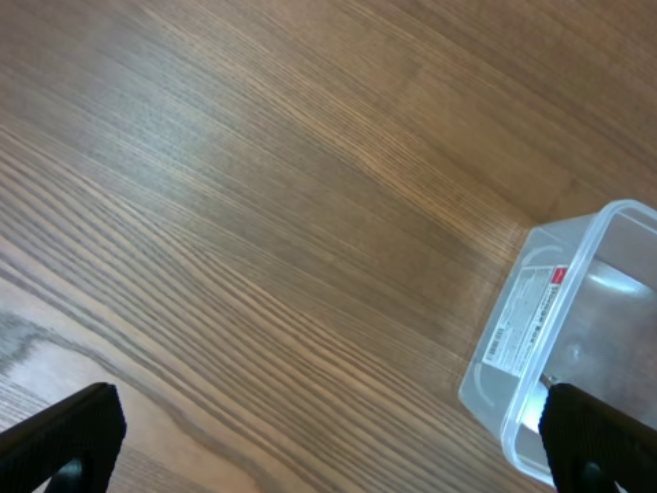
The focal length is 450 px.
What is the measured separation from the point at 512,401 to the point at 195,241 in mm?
244

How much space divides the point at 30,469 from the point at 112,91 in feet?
1.056

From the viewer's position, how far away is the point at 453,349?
36.0 cm

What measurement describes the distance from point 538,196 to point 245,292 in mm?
255

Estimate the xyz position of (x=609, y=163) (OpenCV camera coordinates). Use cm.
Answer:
(24.6, -7.2, 38.2)

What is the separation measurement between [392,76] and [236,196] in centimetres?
15.8

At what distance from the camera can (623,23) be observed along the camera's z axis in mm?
387

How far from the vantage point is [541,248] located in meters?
0.331

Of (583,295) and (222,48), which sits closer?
(222,48)

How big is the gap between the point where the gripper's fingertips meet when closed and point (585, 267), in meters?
0.236

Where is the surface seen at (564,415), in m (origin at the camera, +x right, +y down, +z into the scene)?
(0.047, 0.033, 0.086)

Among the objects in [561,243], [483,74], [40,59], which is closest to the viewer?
[561,243]

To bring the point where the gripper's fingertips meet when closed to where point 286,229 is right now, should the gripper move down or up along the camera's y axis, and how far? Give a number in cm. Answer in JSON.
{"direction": "up", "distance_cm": 4.7}

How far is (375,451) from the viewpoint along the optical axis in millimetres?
350

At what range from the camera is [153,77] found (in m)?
0.334

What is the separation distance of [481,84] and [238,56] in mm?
198

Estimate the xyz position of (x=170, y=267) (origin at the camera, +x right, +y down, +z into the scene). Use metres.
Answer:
(-0.118, 0.016, 0.332)

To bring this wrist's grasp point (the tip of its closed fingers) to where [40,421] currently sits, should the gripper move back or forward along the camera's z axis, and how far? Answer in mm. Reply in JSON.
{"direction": "back", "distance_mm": 21}

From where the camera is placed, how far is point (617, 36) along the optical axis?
1.266ft

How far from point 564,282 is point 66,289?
0.341 metres

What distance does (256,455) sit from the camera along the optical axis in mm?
338

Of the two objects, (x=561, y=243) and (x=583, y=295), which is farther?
(x=583, y=295)

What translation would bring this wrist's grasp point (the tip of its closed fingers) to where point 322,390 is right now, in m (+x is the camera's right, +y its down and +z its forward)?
(-0.005, 0.078, 0.250)

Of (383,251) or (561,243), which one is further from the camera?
(383,251)

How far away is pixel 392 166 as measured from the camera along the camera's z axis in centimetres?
35.6

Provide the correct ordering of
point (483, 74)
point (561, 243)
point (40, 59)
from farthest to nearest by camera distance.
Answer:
point (483, 74) > point (40, 59) > point (561, 243)

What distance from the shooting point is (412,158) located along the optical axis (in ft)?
1.177
